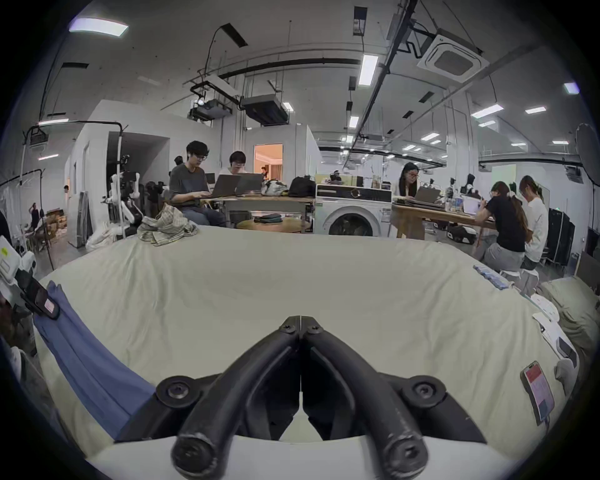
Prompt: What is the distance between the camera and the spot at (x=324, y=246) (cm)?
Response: 77.6

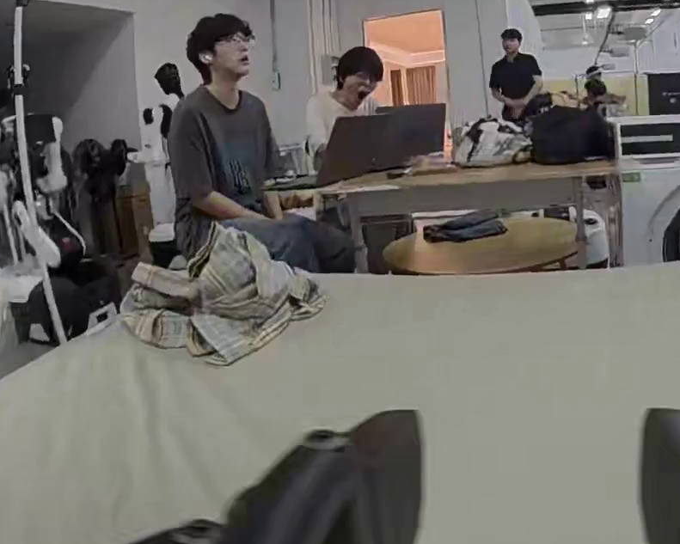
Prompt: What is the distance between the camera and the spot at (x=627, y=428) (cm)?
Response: 40.1

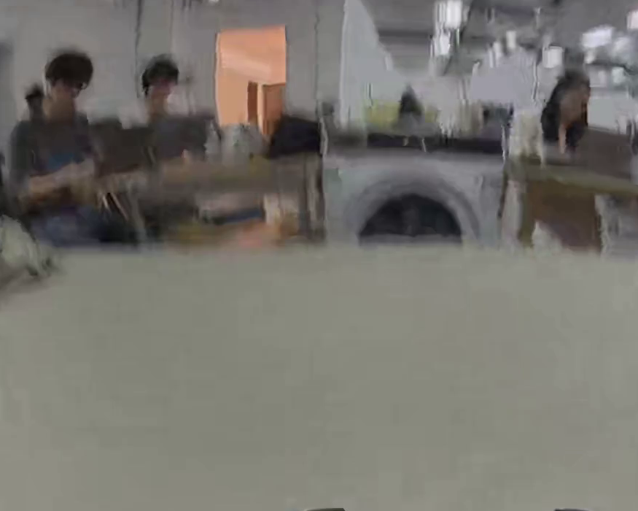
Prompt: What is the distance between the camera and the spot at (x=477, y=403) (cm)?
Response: 38.1

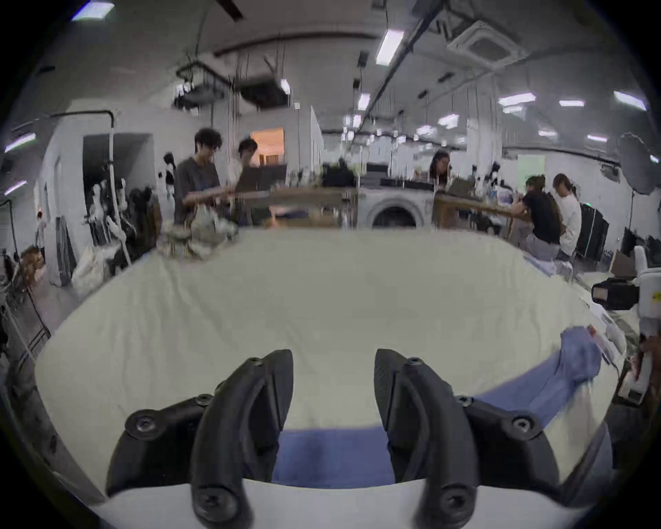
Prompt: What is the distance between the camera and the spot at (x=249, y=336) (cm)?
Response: 30.8

